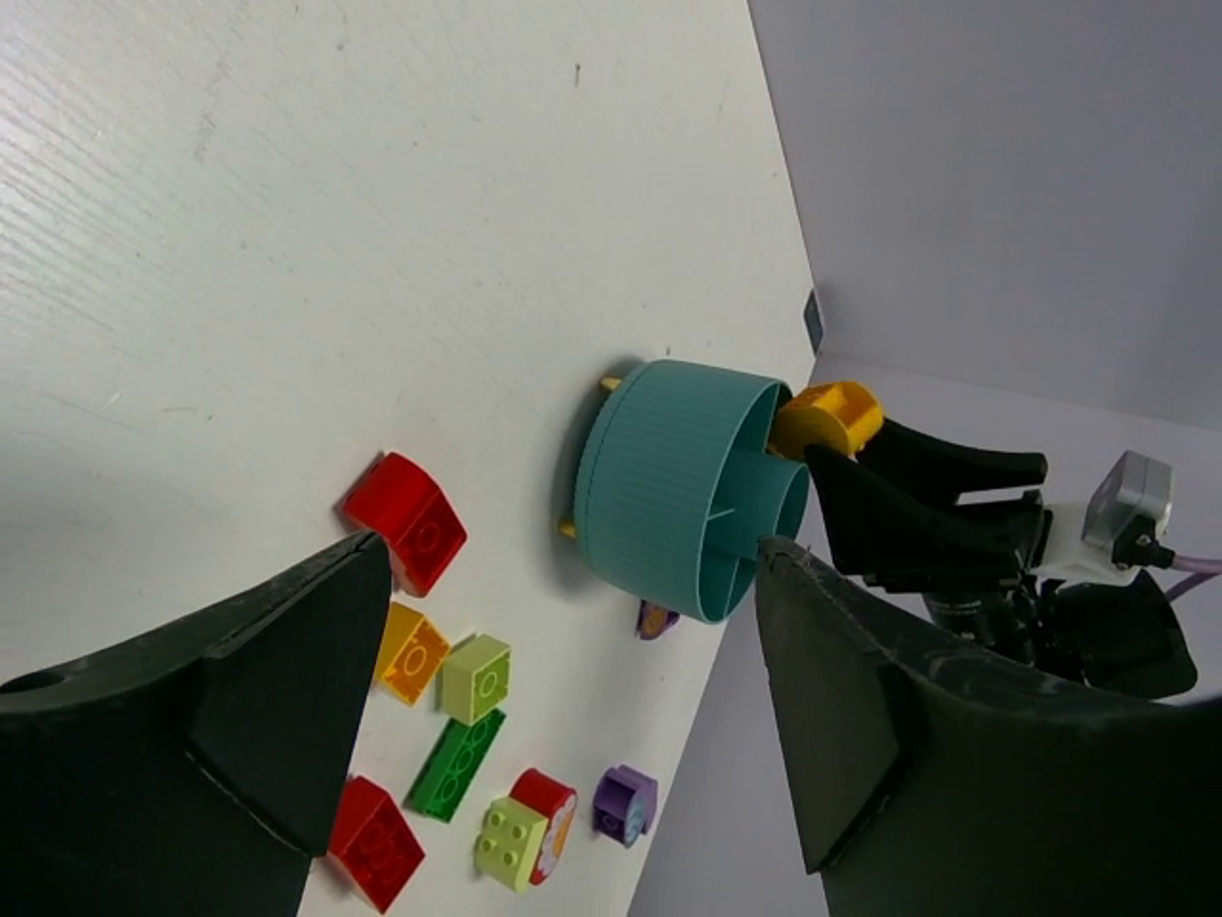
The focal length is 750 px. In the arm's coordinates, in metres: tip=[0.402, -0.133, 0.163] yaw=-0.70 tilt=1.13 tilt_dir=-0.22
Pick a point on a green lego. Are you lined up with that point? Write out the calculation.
Green lego: at (443, 782)
Spot straight below the gripper: (128, 418)
Gap right in the picture ≈ 0.097 m
Gap up in the picture ≈ -0.238 m
Picture right, in the arm's axes = (cos(yaw), sin(yaw)) = (cos(-0.70), sin(-0.70)) = (0.765, -0.644)
Picture up, in the arm's axes = (-sin(yaw), cos(yaw)) = (0.644, 0.765)
Move = gap right * picture right + gap up * picture up = 0.097 * (0.765, -0.644) + (-0.238) * (0.644, 0.765) = (-0.079, -0.245) m
Target = tip + move = (0.402, -0.133) + (-0.079, -0.245) = (0.323, -0.378) m
Distance to move = sqrt((-0.079)^2 + (-0.245)^2) = 0.257 m
Lined up (within 0.02 m)? 0.257 >= 0.02, so no
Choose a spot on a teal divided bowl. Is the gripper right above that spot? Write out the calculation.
Teal divided bowl: at (680, 491)
Spot straight below the gripper: (128, 418)
Gap right in the picture ≈ 0.213 m
Gap up in the picture ≈ -0.102 m
Picture right, in the arm's axes = (cos(yaw), sin(yaw)) = (cos(-0.70), sin(-0.70)) = (0.765, -0.644)
Picture up, in the arm's axes = (-sin(yaw), cos(yaw)) = (0.644, 0.765)
Move = gap right * picture right + gap up * picture up = 0.213 * (0.765, -0.644) + (-0.102) * (0.644, 0.765) = (0.097, -0.215) m
Target = tip + move = (0.402, -0.133) + (0.097, -0.215) = (0.499, -0.348) m
Distance to move = sqrt(0.097^2 + (-0.215)^2) = 0.236 m
Lined up (within 0.02 m)? 0.236 >= 0.02, so no
